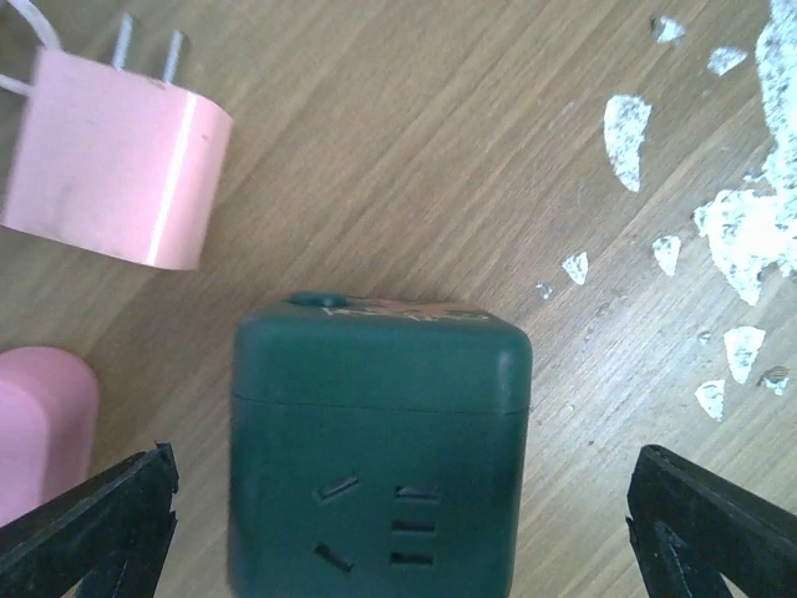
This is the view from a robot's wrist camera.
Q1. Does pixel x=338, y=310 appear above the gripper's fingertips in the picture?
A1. Yes.

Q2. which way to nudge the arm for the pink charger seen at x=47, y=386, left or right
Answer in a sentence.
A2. Pretty sure it's left.

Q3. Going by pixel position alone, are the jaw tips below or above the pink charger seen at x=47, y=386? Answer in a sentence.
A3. The jaw tips appear below the pink charger seen at x=47, y=386 in the picture.

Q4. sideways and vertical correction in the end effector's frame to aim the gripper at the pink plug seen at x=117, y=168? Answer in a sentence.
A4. Go 2.5 inches left and 2.1 inches up.

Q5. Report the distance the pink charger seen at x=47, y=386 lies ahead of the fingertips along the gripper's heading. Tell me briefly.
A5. Around 1.1 inches forward.

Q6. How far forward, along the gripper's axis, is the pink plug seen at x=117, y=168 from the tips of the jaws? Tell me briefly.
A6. Around 1.7 inches forward.

